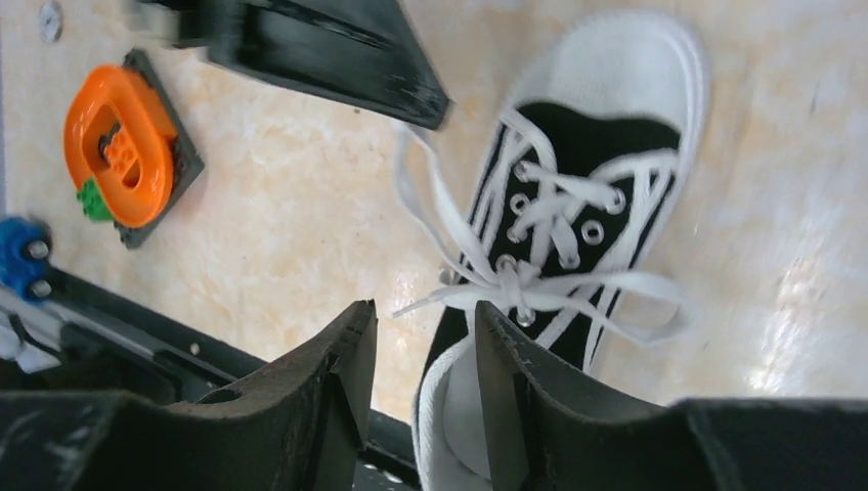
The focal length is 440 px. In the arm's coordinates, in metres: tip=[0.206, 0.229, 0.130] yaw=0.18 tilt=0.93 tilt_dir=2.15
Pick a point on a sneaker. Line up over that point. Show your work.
Sneaker: pixel (592, 155)
Spot straight below the gripper: (472, 293)
Offset right in the picture ≈ 0.044 m
Offset up in the picture ≈ 0.059 m
Picture right, in the arm's axes = (cos(yaw), sin(yaw)) = (cos(0.18), sin(0.18)) = (0.984, 0.179)
Picture up, in the arm's axes = (-sin(yaw), cos(yaw)) = (-0.179, 0.984)
Move = offset right × picture right + offset up × picture up = 0.044 × (0.984, 0.179) + 0.059 × (-0.179, 0.984) = (0.033, 0.066) m
New position = tip + move = (0.206, 0.229) + (0.033, 0.066) = (0.239, 0.295) m
Length of the move = √(0.033² + 0.066²) = 0.074 m
Lined up before the move (within 0.02 m)? 0.074 ≥ 0.02, so no
